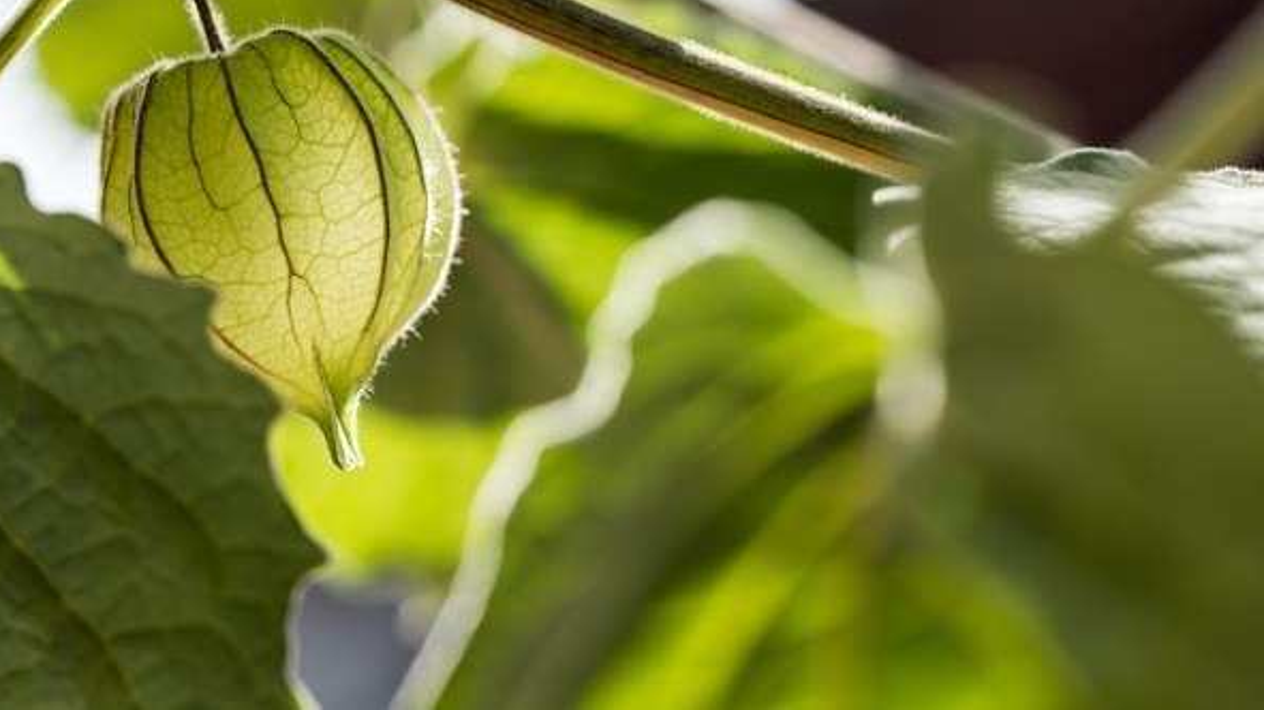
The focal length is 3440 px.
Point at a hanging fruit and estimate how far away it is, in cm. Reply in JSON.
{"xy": [287, 208], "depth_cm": 30.8}
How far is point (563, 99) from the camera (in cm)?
44.8
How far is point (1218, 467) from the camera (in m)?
0.22
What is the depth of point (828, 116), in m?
0.28
